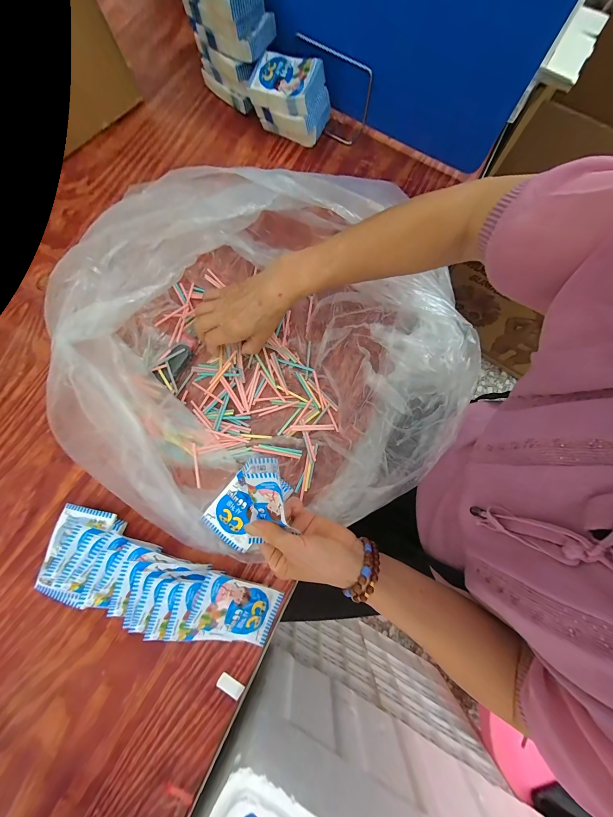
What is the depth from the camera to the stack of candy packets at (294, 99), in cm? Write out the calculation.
Edges: (302, 58), (302, 146)
Physical span parallel to the image plane ≈ 14.8 cm
Span in the image = 146 - 58 = 88 px
Focal length ≈ 270 px
Distance from the camera = focal length × physical span / span in the image = 270 × 14.8 / 88 = 45.4 cm
